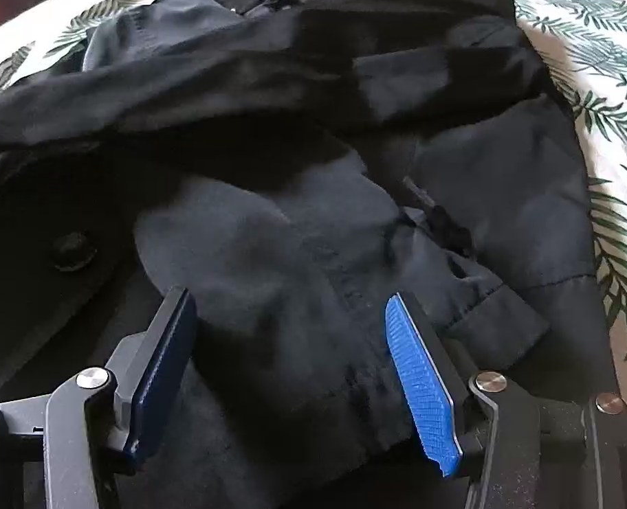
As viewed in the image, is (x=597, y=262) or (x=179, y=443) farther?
(x=597, y=262)

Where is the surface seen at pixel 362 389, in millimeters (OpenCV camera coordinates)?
(14, 39, 119)

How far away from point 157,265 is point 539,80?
263 mm

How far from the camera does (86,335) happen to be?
14.2 cm

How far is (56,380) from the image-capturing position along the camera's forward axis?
12.8 cm

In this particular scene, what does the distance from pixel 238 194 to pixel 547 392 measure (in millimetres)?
140

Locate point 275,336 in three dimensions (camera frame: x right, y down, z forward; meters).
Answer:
(-0.011, 0.025, 0.128)

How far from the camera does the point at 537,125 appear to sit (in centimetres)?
22.5

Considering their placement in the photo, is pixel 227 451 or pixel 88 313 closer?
pixel 227 451

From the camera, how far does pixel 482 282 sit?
5.26 inches

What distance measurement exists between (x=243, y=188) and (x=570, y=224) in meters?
0.148

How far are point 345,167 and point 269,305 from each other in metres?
0.081

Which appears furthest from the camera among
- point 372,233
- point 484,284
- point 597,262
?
point 597,262

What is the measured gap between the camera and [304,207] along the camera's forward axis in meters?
0.167

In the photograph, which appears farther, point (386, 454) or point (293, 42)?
point (293, 42)

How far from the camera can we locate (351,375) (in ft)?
0.397

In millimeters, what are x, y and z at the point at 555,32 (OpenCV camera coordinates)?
(277, -233, 368)

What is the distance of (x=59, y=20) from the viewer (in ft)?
1.578

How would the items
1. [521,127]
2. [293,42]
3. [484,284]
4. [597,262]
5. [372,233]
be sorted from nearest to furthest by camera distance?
[484,284], [372,233], [597,262], [521,127], [293,42]

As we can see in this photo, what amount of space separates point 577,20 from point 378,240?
0.471 meters

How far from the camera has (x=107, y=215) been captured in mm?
178

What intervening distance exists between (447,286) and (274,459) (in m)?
0.076

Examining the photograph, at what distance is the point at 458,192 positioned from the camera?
7.90 inches
